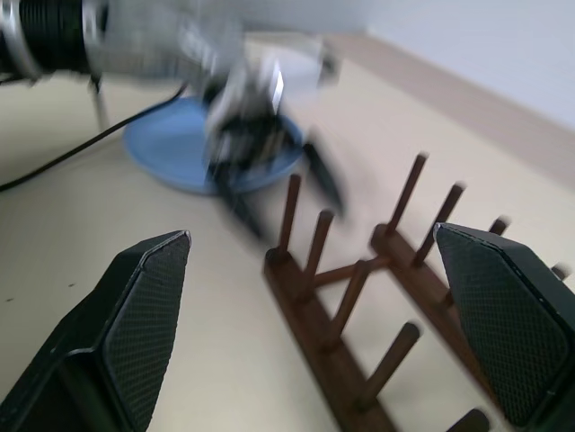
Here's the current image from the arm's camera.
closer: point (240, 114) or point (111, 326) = point (111, 326)
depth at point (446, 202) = 0.264 m
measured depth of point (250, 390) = 0.207 m
